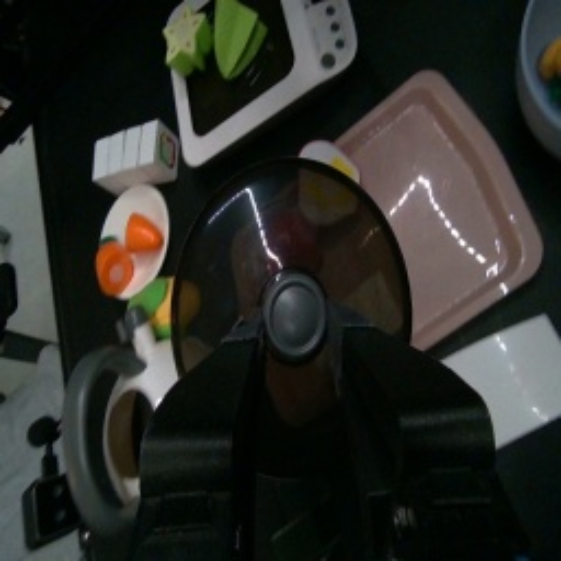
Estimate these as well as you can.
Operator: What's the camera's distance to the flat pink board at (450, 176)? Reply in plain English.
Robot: The distance between the lens and the flat pink board at (450, 176) is 26.8 centimetres.
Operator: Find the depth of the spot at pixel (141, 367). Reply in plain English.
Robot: From the viewpoint of this photo, the spot at pixel (141, 367) is 27.3 centimetres away.
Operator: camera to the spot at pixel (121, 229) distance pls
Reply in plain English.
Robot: The z-distance from the camera to the spot at pixel (121, 229) is 38.0 centimetres.
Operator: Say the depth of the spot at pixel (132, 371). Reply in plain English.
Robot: The range from the camera to the spot at pixel (132, 371) is 27.0 centimetres.
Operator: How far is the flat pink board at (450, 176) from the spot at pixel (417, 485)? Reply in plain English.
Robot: As the crow flies, the flat pink board at (450, 176) to the spot at pixel (417, 485) is 24.1 centimetres.
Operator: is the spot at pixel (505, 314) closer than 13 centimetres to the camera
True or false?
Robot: False
